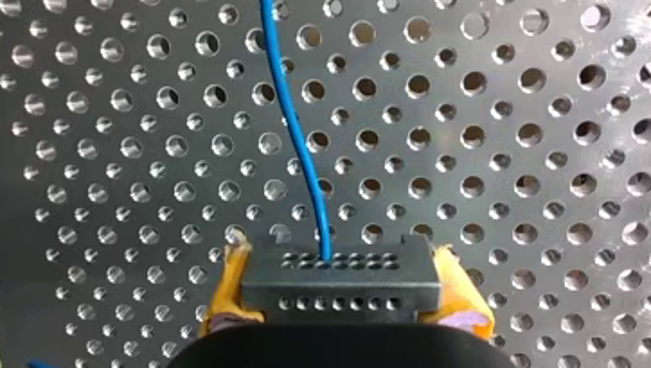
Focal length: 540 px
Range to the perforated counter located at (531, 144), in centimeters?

roughly 20.3 centimeters

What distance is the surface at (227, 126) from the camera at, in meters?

roughly 0.220 meters

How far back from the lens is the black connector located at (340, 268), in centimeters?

roughly 11.6 centimeters

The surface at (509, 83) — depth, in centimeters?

roughly 19.7 centimeters

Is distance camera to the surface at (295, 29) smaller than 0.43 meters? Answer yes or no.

yes

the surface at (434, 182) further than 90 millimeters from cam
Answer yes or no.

yes

